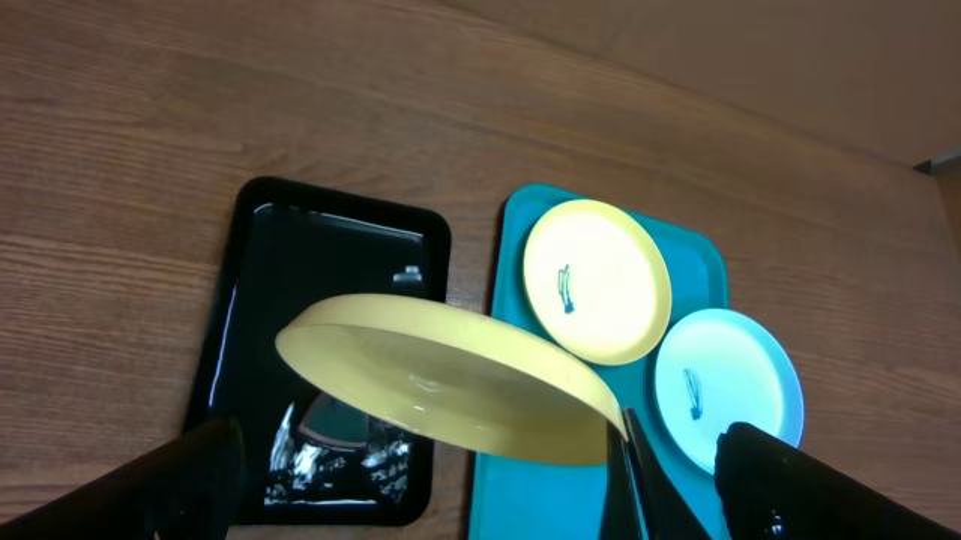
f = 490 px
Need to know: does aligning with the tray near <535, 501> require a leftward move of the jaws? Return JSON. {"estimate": false}
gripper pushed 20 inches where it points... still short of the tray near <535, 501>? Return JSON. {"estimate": false}
